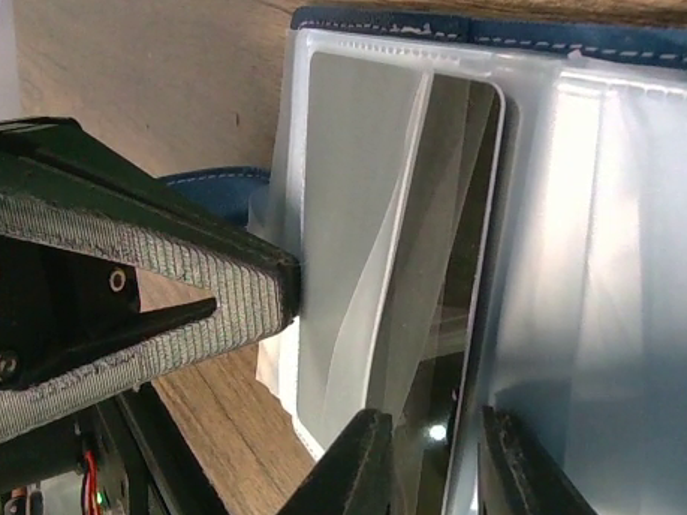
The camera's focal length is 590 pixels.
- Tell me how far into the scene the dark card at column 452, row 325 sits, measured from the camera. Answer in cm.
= 9.4
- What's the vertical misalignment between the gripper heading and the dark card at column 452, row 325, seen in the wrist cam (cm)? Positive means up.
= 1.8
